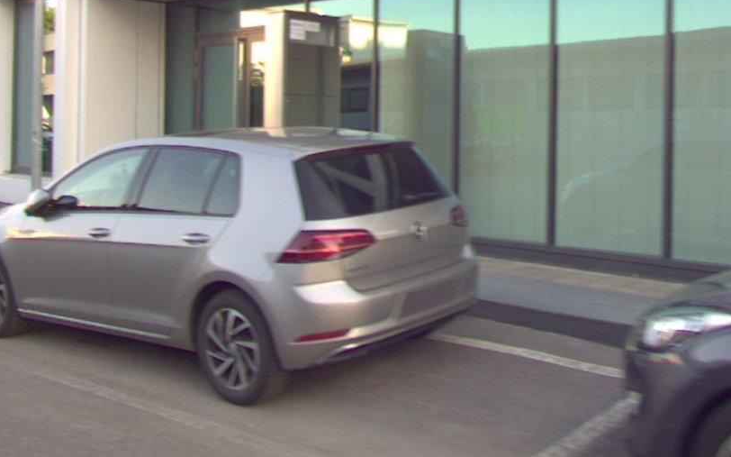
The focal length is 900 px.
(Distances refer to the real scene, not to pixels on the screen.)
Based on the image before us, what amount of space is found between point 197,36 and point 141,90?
1.22 meters

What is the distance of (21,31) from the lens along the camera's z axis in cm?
1565

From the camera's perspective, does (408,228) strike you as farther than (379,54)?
No

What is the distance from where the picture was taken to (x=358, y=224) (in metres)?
4.87

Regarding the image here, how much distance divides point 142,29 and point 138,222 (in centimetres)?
904

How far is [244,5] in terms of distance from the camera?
14.1 metres

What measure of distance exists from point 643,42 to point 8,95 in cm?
1952

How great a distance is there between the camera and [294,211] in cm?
490

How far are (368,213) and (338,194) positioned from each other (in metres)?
0.23

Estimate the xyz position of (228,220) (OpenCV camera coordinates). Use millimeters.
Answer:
(-748, -51, 5127)

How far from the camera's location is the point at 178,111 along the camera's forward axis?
1452 centimetres

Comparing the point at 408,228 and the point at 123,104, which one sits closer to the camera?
the point at 408,228

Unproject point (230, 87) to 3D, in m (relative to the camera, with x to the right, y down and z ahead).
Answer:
(-2.21, -2.27, 15.11)

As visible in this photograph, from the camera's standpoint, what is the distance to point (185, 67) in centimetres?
1447

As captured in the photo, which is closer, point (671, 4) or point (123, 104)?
point (671, 4)

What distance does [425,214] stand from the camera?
17.2 feet

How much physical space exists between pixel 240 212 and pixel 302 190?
36cm

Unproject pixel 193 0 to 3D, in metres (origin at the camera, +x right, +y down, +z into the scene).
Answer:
(-2.58, -3.34, 13.62)

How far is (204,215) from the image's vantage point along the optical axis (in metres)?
5.30

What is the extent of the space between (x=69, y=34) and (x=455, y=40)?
6493 millimetres

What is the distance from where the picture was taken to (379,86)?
35.3ft

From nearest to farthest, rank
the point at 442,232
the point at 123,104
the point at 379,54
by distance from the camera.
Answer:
1. the point at 442,232
2. the point at 379,54
3. the point at 123,104

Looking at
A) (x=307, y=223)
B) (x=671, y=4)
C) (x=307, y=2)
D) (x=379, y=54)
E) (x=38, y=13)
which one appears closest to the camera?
(x=307, y=223)
